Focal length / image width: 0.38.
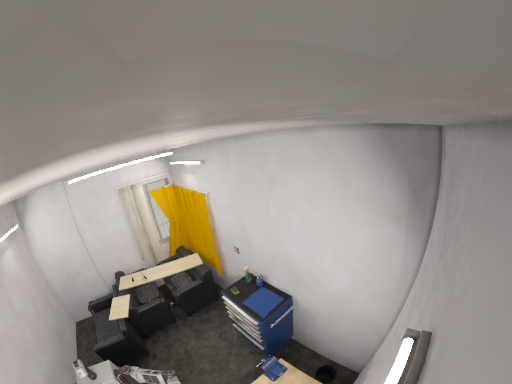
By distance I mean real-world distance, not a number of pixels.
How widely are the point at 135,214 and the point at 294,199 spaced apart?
288.3 cm

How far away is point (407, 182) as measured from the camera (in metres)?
0.809

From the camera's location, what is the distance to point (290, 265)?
66.91 inches

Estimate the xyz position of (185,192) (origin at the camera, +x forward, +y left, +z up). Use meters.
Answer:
(2.962, 1.130, -0.008)

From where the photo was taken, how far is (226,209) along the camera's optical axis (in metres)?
2.245

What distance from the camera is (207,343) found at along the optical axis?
2.122 metres

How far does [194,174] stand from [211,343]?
2480 mm

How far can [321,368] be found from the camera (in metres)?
1.429

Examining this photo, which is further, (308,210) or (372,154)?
(308,210)

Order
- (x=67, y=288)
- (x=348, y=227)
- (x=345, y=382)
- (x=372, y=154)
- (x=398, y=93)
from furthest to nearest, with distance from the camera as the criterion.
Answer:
(x=67, y=288), (x=345, y=382), (x=348, y=227), (x=372, y=154), (x=398, y=93)

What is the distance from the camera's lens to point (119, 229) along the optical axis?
2.797 m

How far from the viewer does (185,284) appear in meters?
2.882

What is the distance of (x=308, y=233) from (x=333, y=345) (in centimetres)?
145.7

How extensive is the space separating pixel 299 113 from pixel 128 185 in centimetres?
341.0

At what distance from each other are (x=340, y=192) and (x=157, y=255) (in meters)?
3.494

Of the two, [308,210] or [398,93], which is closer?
[398,93]

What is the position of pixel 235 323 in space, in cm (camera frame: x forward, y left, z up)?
(210.9, 26.7, -171.2)

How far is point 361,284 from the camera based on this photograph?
46.17 inches

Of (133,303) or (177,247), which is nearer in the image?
(133,303)

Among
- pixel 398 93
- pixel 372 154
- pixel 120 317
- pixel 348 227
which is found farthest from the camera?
pixel 120 317

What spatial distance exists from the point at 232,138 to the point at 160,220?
260.5cm

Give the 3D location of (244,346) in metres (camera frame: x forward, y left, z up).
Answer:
(2.061, 0.158, -2.119)

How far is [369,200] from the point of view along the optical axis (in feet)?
3.311
